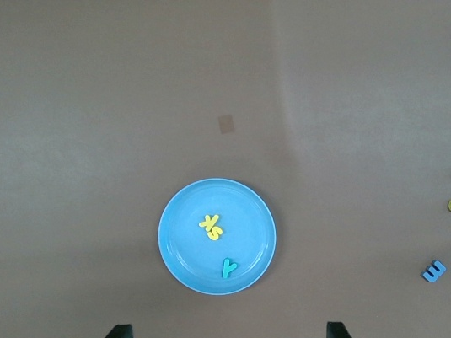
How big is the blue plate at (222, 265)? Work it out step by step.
Actual span ≈ 19.7 cm
Opposite edges: (158, 236), (276, 236)
Apparent span = 276 − 158 = 118 px
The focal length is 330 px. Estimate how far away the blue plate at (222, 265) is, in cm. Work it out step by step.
Depth = focal length × actual span / apparent span = 330 × 19.7 / 118 = 55.1 cm
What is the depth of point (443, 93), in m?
0.540
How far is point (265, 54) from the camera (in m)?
0.541
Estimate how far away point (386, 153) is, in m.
0.551
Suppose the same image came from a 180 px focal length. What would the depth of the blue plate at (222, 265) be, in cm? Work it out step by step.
Depth = focal length × actual span / apparent span = 180 × 19.7 / 118 = 30.1 cm
